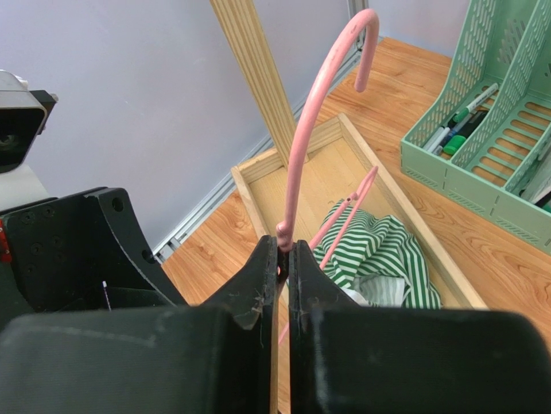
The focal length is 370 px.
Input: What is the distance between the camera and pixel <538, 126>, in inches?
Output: 24.0 inches
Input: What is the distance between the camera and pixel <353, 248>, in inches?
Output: 17.8 inches
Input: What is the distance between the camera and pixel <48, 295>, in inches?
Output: 6.9 inches
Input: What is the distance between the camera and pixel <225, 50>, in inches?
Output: 25.6 inches
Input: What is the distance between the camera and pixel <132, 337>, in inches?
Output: 1.3 inches
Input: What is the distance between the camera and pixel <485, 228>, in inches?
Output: 21.9 inches
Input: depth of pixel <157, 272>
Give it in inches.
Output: 7.8 inches
